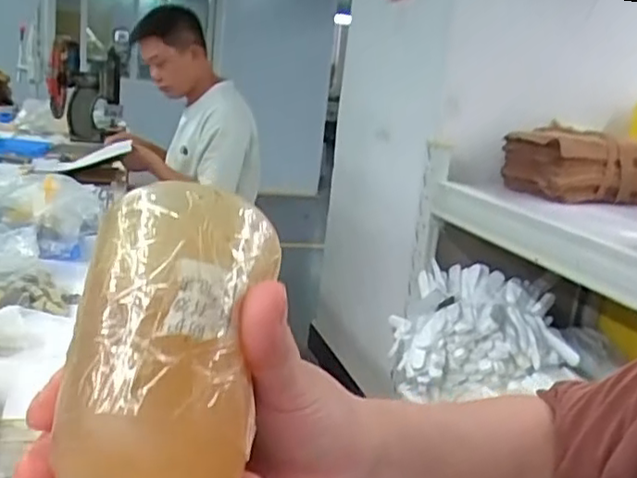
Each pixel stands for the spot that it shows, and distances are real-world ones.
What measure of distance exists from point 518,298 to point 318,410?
61.40 inches

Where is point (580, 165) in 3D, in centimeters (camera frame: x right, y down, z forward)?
(64.6, -18.2, 159.7)

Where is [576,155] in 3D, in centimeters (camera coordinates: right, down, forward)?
(63.3, -20.6, 158.6)

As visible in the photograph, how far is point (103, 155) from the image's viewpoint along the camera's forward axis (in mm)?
1919

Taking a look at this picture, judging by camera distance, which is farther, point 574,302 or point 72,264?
point 574,302

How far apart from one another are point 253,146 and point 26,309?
1429 millimetres

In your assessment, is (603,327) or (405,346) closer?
(405,346)

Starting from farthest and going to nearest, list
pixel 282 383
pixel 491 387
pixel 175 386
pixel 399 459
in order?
pixel 491 387
pixel 399 459
pixel 282 383
pixel 175 386

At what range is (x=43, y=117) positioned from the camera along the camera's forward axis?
259.1 centimetres

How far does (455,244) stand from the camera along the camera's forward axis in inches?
71.93

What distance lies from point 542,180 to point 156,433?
1.584m

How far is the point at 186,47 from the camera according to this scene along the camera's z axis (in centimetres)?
205.5

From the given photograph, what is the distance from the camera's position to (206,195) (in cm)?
20.4

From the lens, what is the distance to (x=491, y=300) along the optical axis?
1.665 metres

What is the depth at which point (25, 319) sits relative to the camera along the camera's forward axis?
77.0cm

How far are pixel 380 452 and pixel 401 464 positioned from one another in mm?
16

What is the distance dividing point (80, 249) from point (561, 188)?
115.3 centimetres

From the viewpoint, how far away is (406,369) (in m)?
1.665

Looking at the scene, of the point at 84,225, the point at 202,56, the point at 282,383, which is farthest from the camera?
the point at 202,56

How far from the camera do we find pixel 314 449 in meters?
0.239

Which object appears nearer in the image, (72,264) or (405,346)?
(72,264)

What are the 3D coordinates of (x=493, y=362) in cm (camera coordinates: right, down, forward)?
(42.4, 30.1, 156.4)
